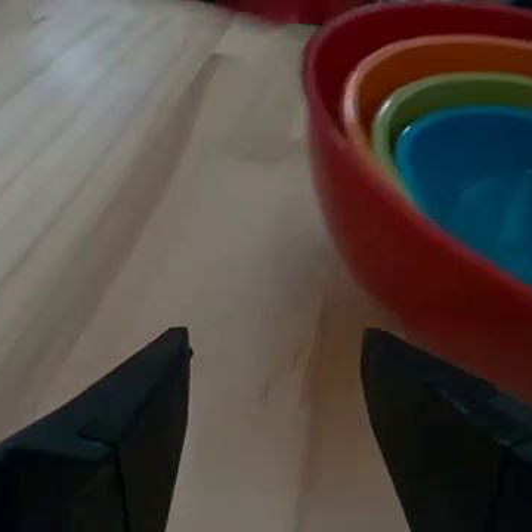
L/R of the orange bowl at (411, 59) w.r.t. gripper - Right
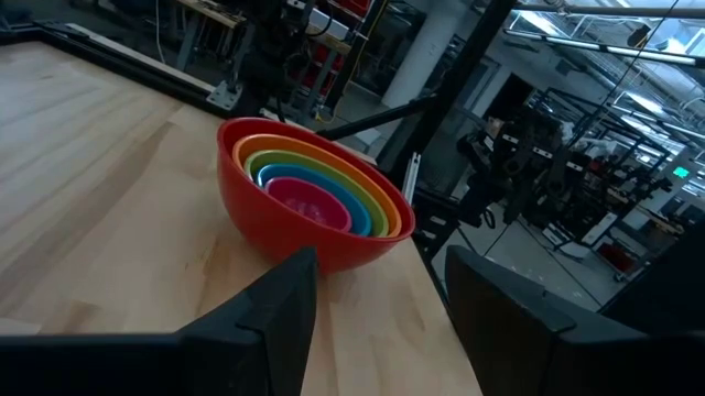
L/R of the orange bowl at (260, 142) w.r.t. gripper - Left
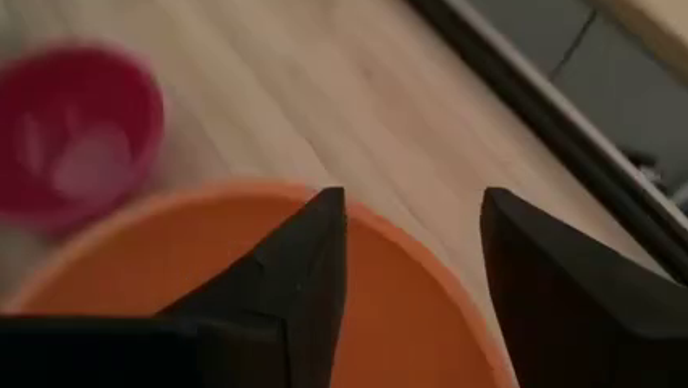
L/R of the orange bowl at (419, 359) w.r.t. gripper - Right
